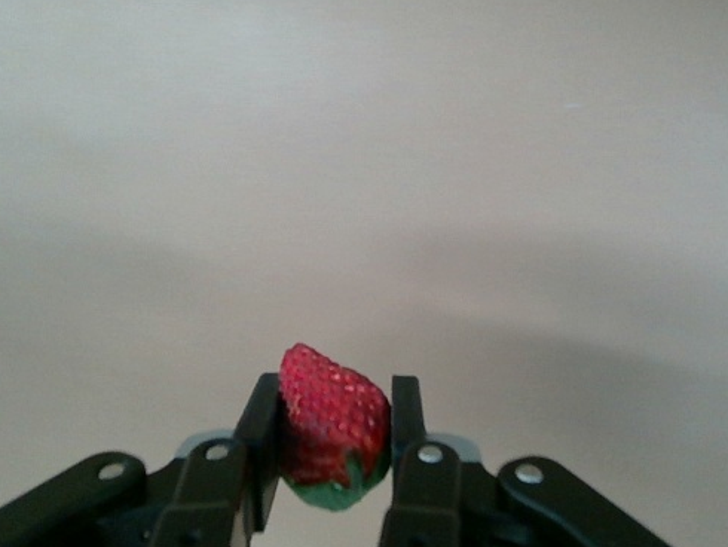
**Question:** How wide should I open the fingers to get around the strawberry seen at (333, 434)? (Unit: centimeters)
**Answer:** 2.6

